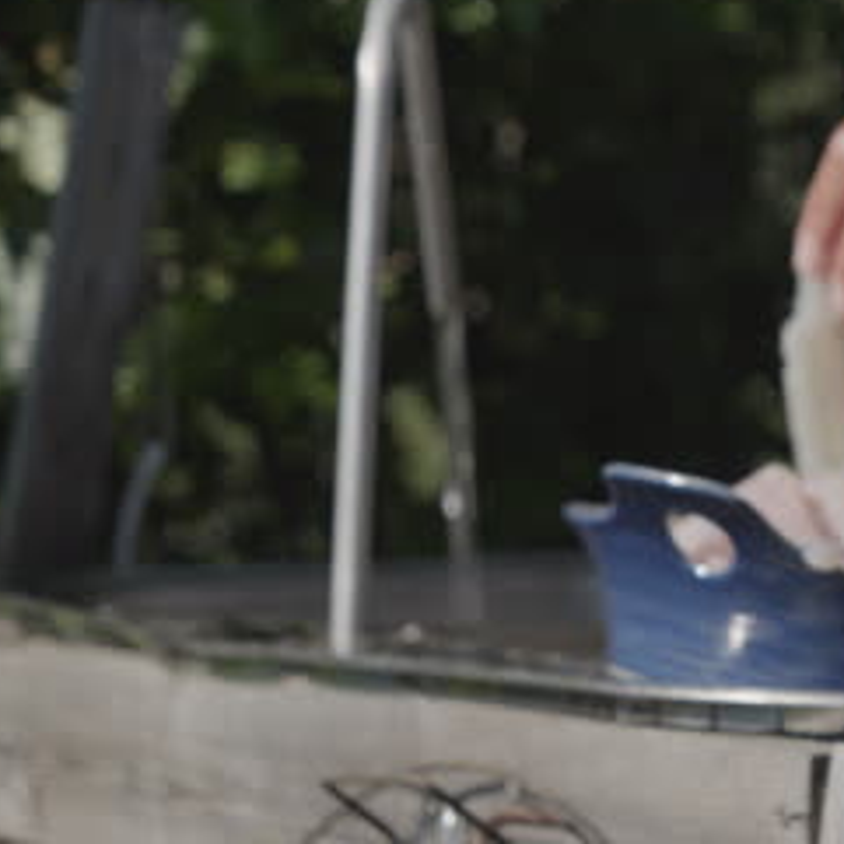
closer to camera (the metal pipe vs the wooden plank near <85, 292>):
metal pipe
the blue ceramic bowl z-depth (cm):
127
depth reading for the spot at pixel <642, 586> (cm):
132
